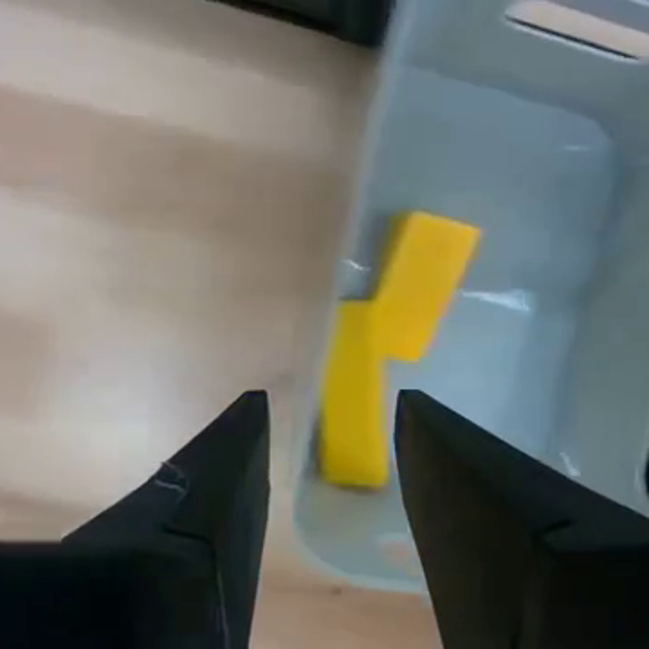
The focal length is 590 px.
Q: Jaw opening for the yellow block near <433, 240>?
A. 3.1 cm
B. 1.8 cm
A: A. 3.1 cm
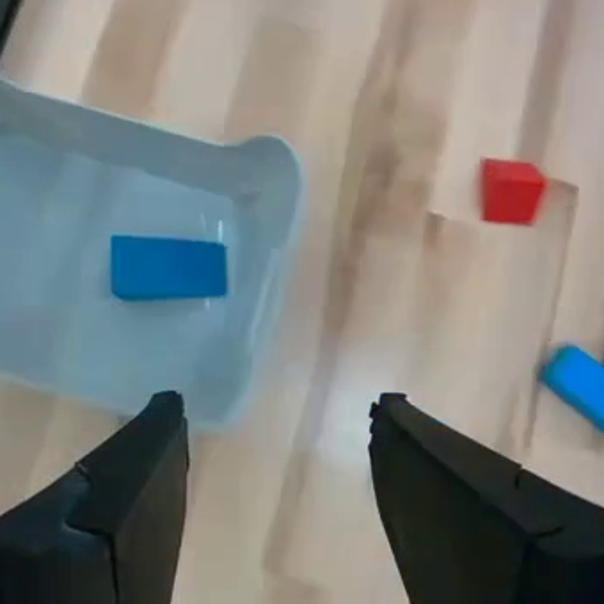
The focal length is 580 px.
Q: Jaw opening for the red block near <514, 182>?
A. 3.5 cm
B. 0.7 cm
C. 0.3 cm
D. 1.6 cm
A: A. 3.5 cm
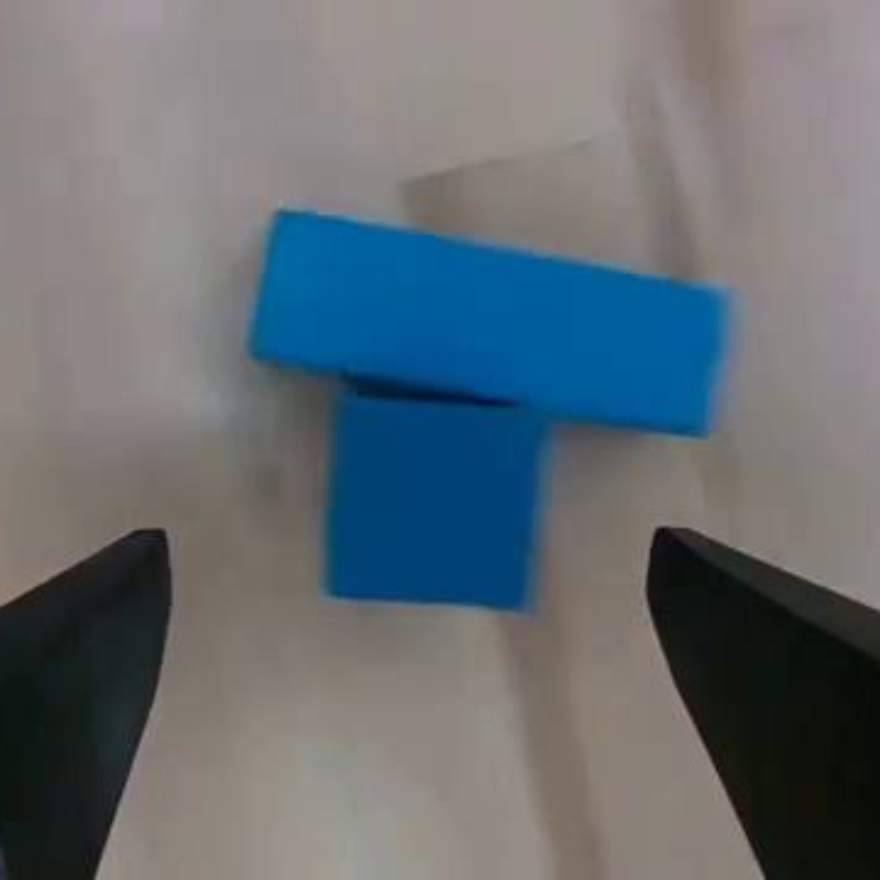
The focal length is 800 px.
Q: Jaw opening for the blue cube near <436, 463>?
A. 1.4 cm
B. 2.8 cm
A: B. 2.8 cm
